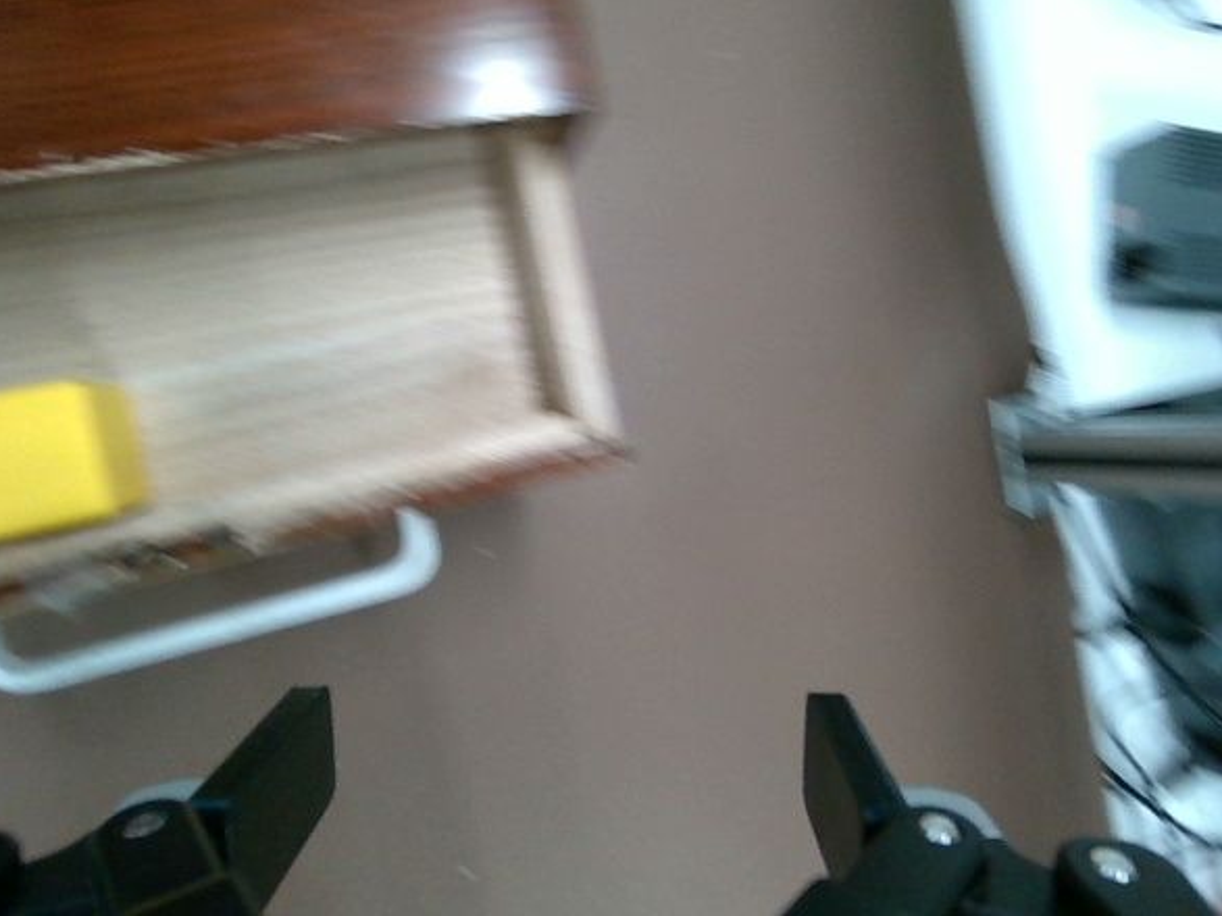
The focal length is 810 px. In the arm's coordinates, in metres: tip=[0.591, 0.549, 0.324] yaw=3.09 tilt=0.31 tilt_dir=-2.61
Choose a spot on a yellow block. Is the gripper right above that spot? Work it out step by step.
Yellow block: at (48, 452)
Spot straight below the gripper: (462, 550)
Error right in the picture ≈ -0.150 m
Error up in the picture ≈ 0.056 m
Picture right, in the arm's axes = (cos(yaw), sin(yaw)) = (cos(3.09), sin(3.09)) = (-0.999, 0.052)
Picture up, in the arm's axes = (-sin(yaw), cos(yaw)) = (-0.052, -0.999)
Move = error right × picture right + error up × picture up = -0.150 × (-0.999, 0.052) + 0.056 × (-0.052, -0.999) = (0.147, -0.064) m
Goal = tip + move = (0.591, 0.549) + (0.147, -0.064) = (0.738, 0.485) m
Distance to move = √(0.147² + (-0.064)²) = 0.160 m
Lined up (within 0.02 m)? 0.160 ≥ 0.02, so no
